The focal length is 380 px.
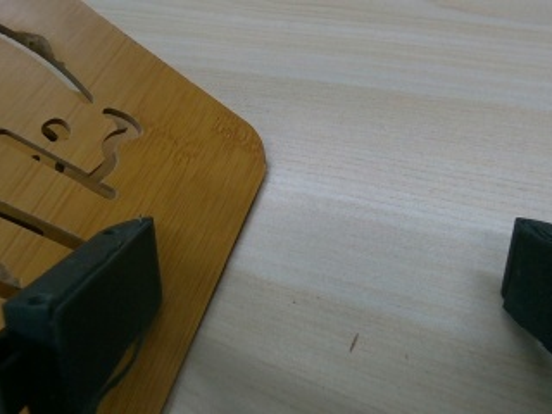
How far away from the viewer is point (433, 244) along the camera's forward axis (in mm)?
106

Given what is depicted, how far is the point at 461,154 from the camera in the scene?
0.390 ft

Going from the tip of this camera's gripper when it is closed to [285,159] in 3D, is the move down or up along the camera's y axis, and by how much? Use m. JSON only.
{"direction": "up", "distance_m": 0.023}

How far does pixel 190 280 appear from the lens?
0.347ft

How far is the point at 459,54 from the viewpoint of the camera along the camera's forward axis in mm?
142

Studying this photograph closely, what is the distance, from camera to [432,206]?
112mm

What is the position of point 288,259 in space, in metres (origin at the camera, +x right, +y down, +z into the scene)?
(0.004, 0.016, 0.112)

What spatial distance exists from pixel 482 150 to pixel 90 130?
0.11 m

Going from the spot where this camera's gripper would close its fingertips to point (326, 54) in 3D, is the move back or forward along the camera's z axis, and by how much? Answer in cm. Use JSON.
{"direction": "forward", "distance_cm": 4.3}

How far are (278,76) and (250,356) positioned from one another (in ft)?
0.35

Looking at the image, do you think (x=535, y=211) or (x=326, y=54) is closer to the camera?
(x=535, y=211)

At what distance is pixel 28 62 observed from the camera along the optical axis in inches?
3.27

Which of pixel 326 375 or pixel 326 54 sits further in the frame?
pixel 326 54

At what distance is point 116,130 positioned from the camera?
0.09 metres

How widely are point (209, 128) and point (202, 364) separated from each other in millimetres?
63

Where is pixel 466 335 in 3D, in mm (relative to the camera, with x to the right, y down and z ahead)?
(48, 33, 92)

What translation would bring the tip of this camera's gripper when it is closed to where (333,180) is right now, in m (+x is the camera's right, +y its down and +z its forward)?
(0.004, -0.015, 0.011)

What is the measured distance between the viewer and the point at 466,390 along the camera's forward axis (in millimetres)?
86

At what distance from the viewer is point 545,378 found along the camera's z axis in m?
0.08

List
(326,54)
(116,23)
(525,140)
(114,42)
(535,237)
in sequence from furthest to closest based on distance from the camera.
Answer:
(116,23) > (326,54) > (525,140) > (114,42) > (535,237)

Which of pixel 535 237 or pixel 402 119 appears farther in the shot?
pixel 402 119

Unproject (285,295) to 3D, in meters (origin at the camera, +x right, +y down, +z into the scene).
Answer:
(0.003, 0.025, 0.106)

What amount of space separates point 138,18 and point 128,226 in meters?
0.16

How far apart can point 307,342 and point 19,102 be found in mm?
88

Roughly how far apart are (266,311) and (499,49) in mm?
131

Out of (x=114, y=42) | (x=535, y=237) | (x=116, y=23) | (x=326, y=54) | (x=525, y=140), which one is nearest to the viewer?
(x=535, y=237)

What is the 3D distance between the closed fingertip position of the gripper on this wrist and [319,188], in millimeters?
16
